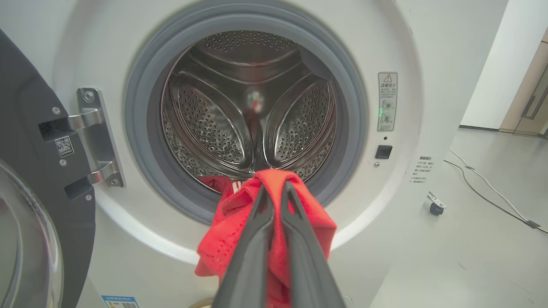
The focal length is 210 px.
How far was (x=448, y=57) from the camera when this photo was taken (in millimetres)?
225

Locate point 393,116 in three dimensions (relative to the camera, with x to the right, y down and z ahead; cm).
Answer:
(14.9, -6.0, 26.2)

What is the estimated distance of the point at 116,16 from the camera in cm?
19.5

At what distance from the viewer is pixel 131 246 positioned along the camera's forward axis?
0.993 feet

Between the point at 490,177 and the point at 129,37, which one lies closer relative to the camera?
the point at 129,37

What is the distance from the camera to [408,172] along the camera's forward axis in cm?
28.4

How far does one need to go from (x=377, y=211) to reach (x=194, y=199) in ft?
0.888

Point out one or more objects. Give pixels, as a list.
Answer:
- steel drum [248, 107]
- red clothes [218, 239]

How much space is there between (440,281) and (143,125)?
2.891 feet

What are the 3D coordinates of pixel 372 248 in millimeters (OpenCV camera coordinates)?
(157, 138, 337)

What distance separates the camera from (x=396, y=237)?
331mm

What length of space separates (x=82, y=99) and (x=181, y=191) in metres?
0.155

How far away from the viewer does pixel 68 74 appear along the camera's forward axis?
0.210 metres

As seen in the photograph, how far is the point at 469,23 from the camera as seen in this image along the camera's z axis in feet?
0.683

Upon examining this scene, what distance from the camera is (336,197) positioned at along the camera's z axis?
30.7cm

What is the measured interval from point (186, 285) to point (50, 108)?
1.024 ft

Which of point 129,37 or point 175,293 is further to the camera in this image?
point 175,293
